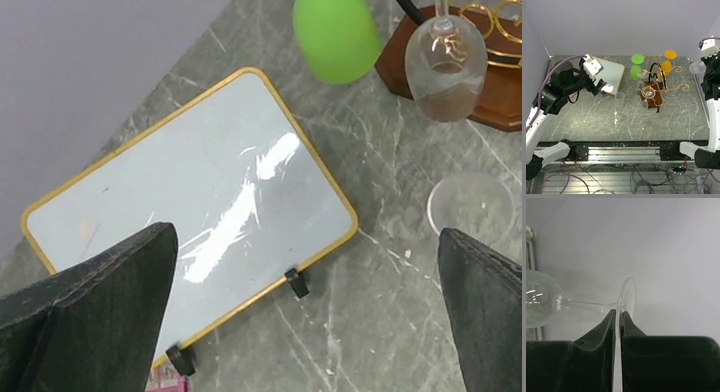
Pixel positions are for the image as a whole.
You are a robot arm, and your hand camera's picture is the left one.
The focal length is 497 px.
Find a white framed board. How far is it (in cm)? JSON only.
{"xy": [192, 202], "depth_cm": 51.6}
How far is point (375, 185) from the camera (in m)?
0.56
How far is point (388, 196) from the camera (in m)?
0.56
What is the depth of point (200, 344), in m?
0.55
